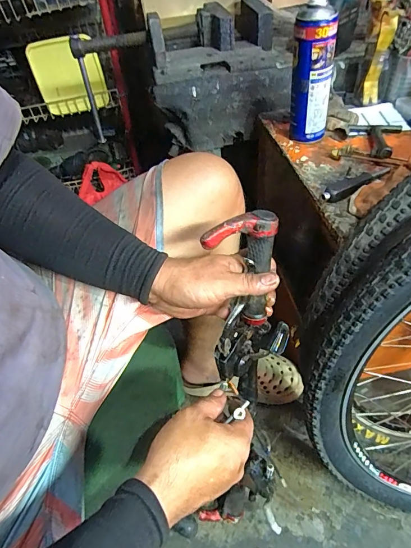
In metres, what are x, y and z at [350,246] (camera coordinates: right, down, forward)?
(0.184, -0.035, 0.456)

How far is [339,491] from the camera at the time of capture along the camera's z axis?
0.704 metres

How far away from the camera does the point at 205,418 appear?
1.171 feet

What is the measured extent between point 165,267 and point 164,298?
3.5 cm

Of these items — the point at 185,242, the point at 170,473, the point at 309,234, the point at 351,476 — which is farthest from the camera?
the point at 309,234

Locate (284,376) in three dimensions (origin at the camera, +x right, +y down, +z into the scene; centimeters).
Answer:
(17.7, 23.0, 80.6)

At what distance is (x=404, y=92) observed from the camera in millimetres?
725

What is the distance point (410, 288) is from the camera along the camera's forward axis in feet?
1.248

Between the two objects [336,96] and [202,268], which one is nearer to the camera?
[202,268]

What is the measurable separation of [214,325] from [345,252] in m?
0.304

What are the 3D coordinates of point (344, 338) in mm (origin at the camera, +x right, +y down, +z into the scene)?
(166, 77, 428)

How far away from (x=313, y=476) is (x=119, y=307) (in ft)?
1.832

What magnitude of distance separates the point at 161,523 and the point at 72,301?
0.258 metres

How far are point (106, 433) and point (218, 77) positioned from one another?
70.0 centimetres

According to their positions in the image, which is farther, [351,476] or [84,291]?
[351,476]

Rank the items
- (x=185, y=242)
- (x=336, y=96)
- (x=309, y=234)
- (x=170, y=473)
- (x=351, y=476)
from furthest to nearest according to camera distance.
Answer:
(x=309, y=234), (x=336, y=96), (x=351, y=476), (x=185, y=242), (x=170, y=473)

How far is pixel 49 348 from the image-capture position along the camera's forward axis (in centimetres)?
36.9

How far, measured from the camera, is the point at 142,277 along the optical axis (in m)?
0.410

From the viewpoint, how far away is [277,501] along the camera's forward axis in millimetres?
705

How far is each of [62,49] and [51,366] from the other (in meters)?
1.024

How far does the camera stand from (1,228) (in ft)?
1.342

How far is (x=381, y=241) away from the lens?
433 millimetres

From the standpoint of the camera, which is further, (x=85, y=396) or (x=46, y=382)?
(x=85, y=396)
